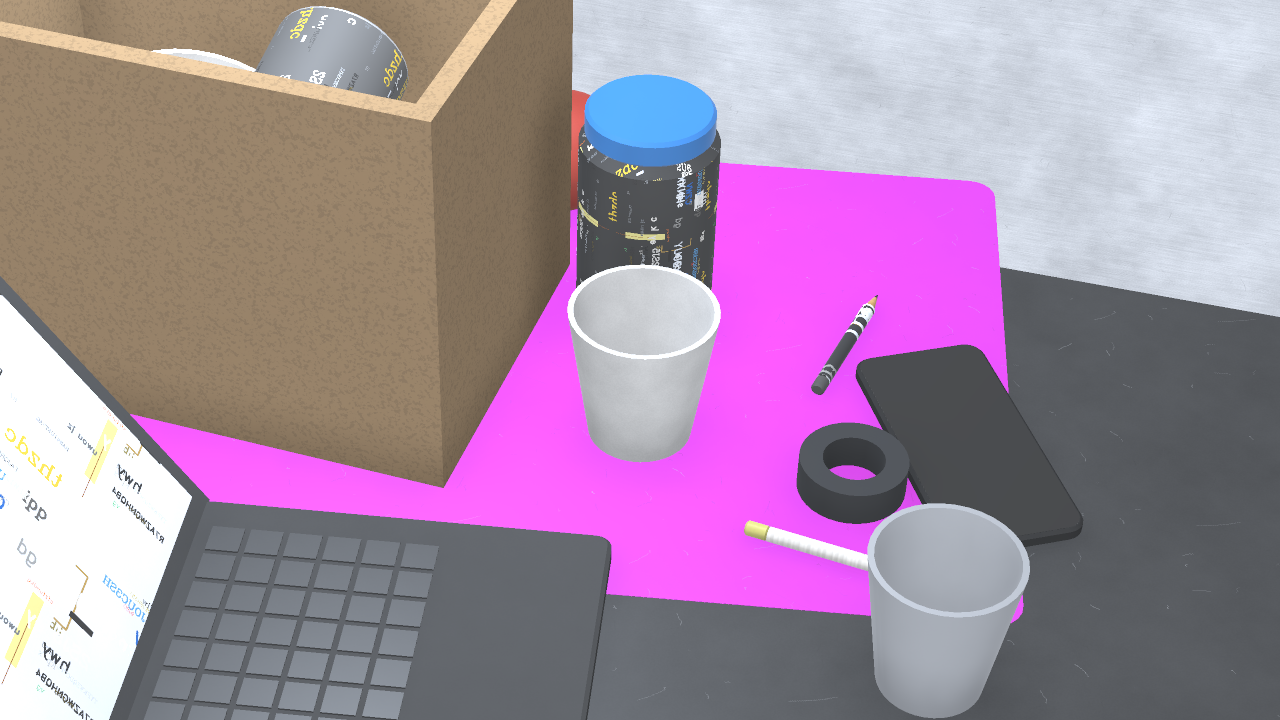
The cup at (x=948, y=578) and the pen at (x=844, y=347) are 21.2 cm apart.
Going straight from the jar at (x=648, y=178) to the phone at (x=968, y=440) covers 21.4 cm.
Between the spot at pixel (x=1009, y=193) and the jar at (x=648, y=178), the lens is nearest to the jar at (x=648, y=178).
